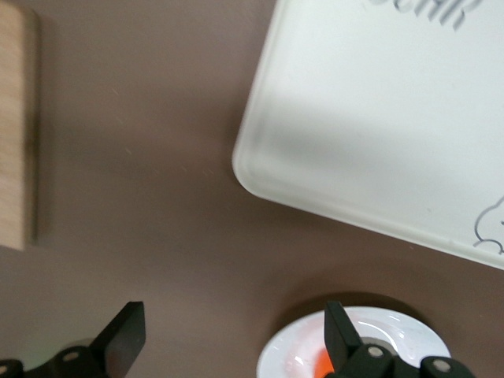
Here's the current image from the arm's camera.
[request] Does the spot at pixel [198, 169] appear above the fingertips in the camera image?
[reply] yes
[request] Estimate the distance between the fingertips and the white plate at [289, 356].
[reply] ~26.3 cm
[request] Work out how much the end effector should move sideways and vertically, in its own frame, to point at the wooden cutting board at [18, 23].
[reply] left 17.7 cm, up 18.9 cm
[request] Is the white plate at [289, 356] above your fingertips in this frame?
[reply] no
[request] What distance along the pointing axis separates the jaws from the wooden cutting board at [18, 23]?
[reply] ~9.4 cm
